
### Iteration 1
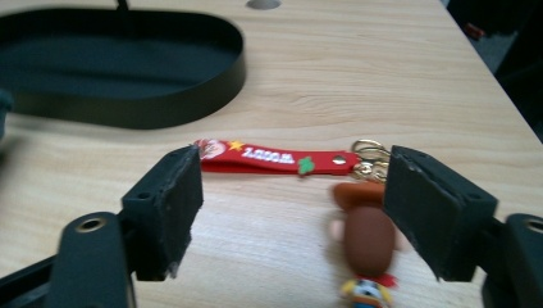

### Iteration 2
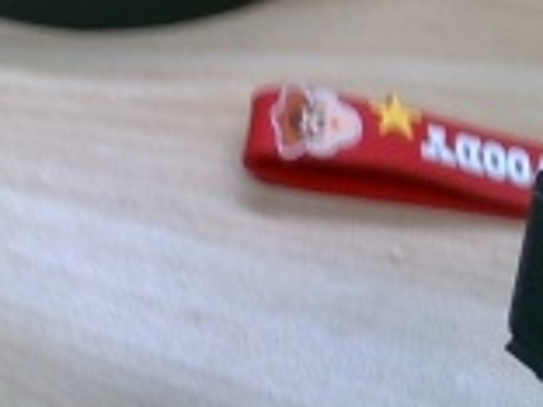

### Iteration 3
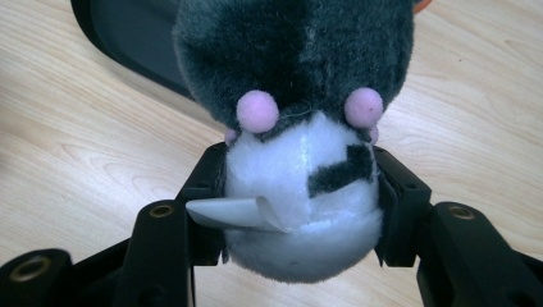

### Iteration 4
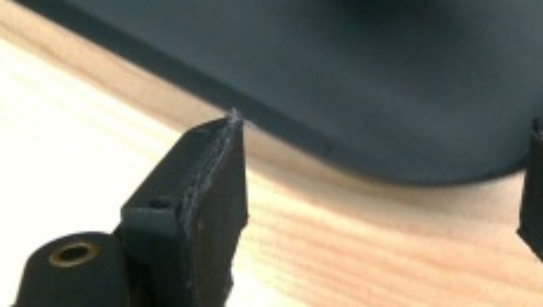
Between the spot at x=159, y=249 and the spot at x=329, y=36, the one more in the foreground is the spot at x=159, y=249.
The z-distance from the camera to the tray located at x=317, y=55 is 19.0 cm.
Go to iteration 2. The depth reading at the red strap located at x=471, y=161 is 15.7 cm.
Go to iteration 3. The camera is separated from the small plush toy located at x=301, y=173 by 7.2 cm.
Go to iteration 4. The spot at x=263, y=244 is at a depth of 18.8 cm.
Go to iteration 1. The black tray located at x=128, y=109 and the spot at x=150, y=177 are 14.5 cm apart.
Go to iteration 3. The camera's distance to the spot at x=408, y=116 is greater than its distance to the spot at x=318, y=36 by 21.0 cm.
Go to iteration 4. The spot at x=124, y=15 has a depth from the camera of 20.1 cm.
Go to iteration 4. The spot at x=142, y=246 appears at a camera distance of 7.3 cm.
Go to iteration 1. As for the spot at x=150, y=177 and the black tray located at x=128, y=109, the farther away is the black tray located at x=128, y=109.
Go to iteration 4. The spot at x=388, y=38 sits 18.8 cm from the camera.
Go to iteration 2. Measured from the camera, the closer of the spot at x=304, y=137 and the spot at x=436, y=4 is the spot at x=304, y=137.
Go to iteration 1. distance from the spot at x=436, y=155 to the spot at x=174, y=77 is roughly 22.8 cm
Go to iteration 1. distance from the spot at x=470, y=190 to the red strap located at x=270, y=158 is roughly 12.4 cm
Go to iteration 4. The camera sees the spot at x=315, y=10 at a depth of 19.2 cm.
